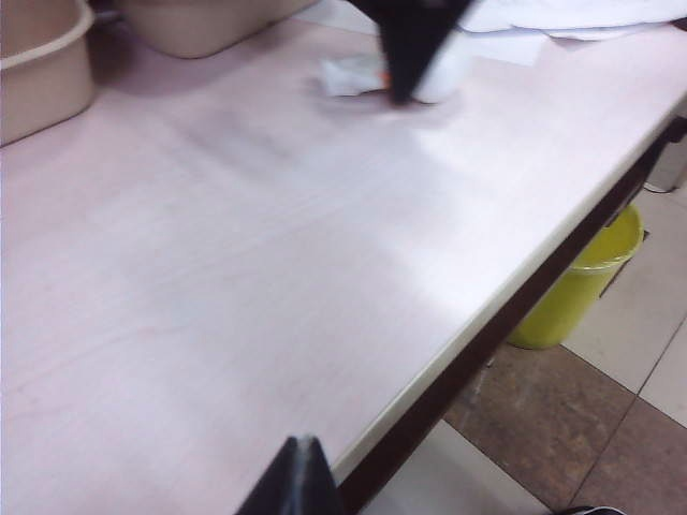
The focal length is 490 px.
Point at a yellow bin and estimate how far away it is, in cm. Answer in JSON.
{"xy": [579, 284], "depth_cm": 80.2}
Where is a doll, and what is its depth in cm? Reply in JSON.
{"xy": [443, 78], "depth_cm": 28.3}
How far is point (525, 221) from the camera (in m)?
0.229
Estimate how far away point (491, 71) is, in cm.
31.6
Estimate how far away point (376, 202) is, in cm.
23.9
